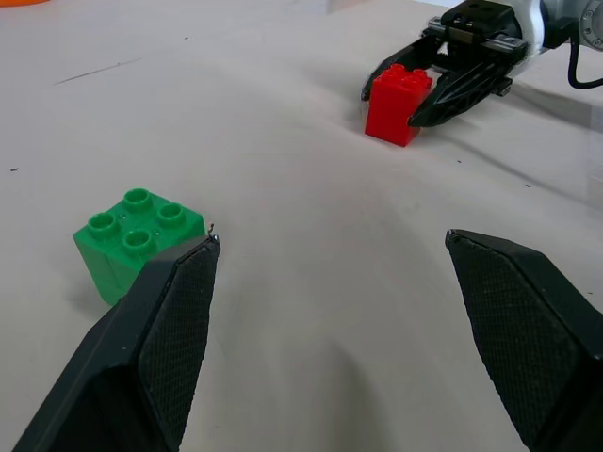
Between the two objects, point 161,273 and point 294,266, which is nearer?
point 161,273

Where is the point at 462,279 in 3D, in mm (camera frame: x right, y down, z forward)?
(42, 14, 96)

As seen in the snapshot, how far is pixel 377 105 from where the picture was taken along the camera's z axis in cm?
24.5

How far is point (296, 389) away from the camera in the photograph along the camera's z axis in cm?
13.2

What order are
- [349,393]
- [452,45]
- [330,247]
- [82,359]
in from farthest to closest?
[452,45] → [330,247] → [349,393] → [82,359]

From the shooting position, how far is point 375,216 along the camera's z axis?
209mm

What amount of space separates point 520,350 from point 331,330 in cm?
8.9

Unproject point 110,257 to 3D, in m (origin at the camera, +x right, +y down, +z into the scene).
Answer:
(-0.066, 0.010, 0.128)

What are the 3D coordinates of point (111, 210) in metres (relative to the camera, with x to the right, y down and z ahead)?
(-0.073, -0.006, 0.142)

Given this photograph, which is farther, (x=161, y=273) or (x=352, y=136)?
(x=352, y=136)

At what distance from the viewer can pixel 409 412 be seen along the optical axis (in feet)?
0.418

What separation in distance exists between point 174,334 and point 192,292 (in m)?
0.013

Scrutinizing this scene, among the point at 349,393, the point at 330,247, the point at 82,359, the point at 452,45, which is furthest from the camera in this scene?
the point at 452,45

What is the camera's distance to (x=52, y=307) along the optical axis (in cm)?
15.1

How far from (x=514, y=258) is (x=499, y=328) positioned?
0.049 feet

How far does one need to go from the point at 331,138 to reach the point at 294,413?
0.187 m

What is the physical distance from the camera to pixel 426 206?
0.713 feet

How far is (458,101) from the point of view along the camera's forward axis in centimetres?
23.4

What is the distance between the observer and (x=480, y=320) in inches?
3.38

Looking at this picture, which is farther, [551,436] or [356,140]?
[356,140]

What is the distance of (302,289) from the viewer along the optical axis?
0.166 metres

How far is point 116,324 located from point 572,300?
0.078 metres

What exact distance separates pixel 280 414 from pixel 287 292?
0.053 m
